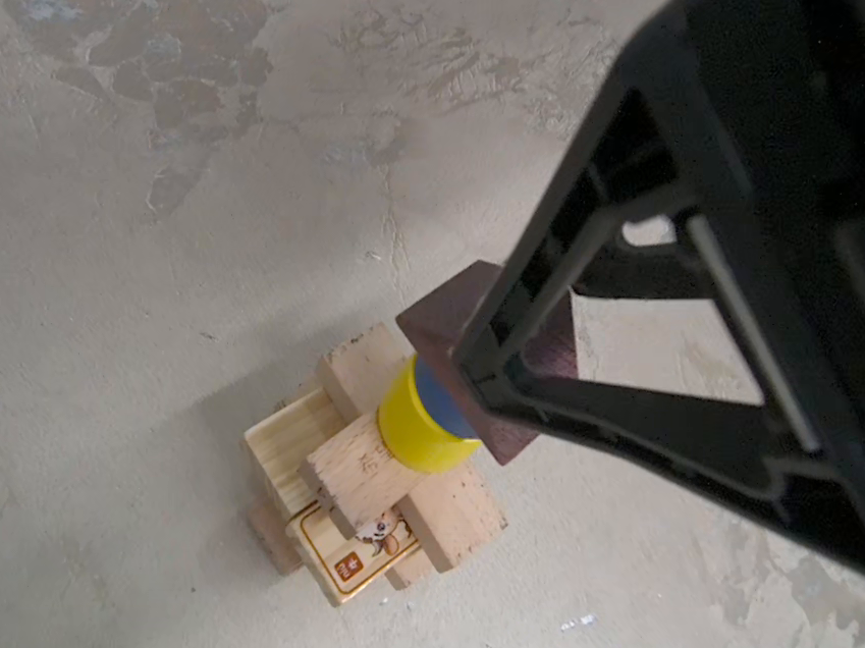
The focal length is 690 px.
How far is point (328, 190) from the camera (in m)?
0.301
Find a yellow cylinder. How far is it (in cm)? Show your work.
Pixel: (417, 438)
Edges: (389, 389), (451, 468)
Size in the image = sqrt((451 - 389)**2 + (468 - 389)**2) = 100 px
Actual size ~ 2.6 cm
Distance from the camera = focal length * actual size / size in the image = 690 * 2.6 / 100 = 17.9 cm
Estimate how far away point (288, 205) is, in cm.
29.3
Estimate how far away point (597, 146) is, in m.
0.074
